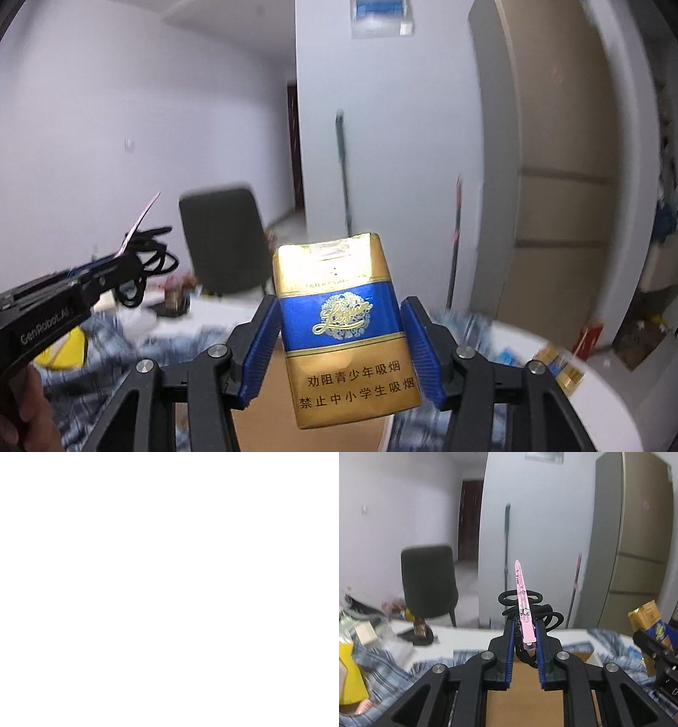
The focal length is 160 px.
Input: what is distance between the point at (636, 505) and the open cardboard box at (524, 694)
(in inches)
Output: About 42.7 inches
Input: In three-dimensional space, how far apart are the point at (590, 652) and the point at (564, 521)? (in inches)
Output: About 45.3 inches
Input: Say the depth of the open cardboard box at (524, 694). (in inches)
Output: About 10.6 inches
Input: Determine whether the point at (626, 542) is positioned at a distance of less than 20 inches from the camera.
Output: No
Input: In this picture, how far from the camera is the point at (595, 574)? (in inches)
Output: About 43.6 inches
Input: How far away from the viewer does the point at (636, 505) sit? (in inches)
Output: About 25.0 inches
Input: I'd like the distance from the camera to the point at (564, 521). (in inches)
Output: About 46.7 inches
